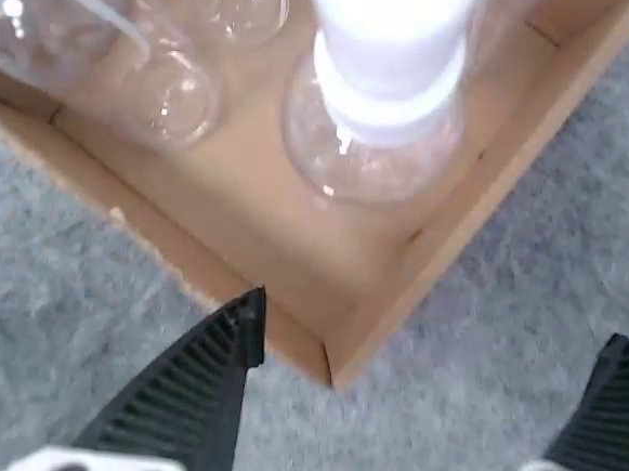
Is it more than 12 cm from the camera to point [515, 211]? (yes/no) Yes.
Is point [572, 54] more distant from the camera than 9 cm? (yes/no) Yes.
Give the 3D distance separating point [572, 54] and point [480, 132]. ~4.4 cm.
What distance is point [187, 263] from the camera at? ~16.4 cm.
